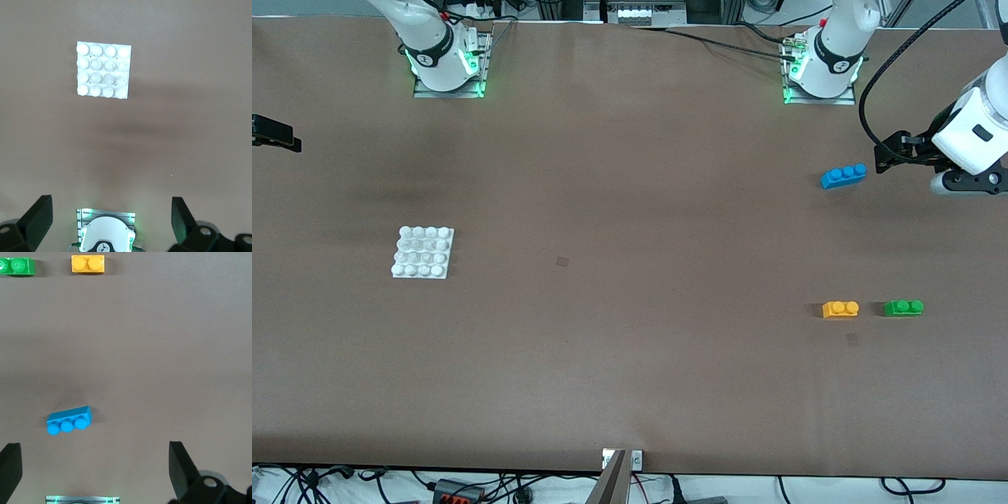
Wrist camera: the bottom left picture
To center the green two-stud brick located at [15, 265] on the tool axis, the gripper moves 17.3 centimeters to the left and 19.8 centimeters up.
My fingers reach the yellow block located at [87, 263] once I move 3.8 centimeters to the left, 20.4 centimeters up and 33.2 centimeters forward.
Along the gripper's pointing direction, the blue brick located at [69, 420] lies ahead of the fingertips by 39.3 centimeters.
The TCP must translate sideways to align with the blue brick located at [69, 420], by 8.8 centimeters to the left.
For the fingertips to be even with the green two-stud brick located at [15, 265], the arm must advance 32.5 centimeters.
